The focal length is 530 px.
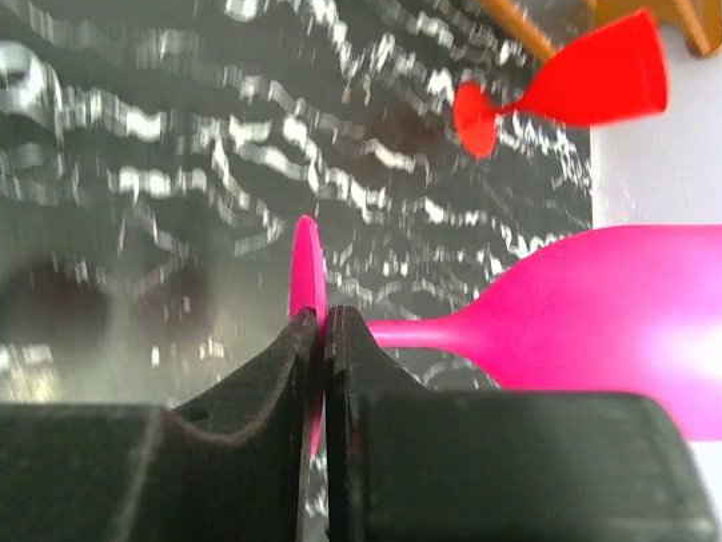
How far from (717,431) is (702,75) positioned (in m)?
0.672

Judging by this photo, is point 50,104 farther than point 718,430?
Yes

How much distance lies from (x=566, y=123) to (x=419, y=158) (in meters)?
0.134

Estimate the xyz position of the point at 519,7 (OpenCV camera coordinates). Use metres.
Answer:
(0.186, -0.309, 0.605)

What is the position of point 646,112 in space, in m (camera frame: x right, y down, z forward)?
(0.227, -0.126, 0.414)

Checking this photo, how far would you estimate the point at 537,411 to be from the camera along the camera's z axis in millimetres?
34

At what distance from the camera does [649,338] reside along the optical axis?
0.534 ft

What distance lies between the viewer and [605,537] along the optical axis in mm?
30

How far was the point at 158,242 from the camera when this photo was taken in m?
0.293

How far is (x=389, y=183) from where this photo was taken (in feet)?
1.414

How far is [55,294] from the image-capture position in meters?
0.255

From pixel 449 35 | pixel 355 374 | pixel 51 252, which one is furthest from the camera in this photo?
pixel 449 35

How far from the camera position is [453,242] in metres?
0.490

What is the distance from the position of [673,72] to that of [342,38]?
0.525 m

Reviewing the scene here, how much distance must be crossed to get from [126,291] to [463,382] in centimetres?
31.8

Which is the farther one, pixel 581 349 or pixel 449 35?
pixel 449 35

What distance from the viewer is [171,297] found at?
0.297m

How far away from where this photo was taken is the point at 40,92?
0.255 metres

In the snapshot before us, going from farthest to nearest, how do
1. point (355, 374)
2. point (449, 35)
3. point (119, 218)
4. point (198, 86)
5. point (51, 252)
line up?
point (449, 35) > point (198, 86) > point (119, 218) > point (51, 252) > point (355, 374)

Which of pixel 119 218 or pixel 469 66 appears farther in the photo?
pixel 469 66

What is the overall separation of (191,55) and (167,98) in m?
0.034

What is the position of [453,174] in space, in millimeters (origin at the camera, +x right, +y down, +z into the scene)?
(87, -92, 496)

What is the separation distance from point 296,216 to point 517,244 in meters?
0.301
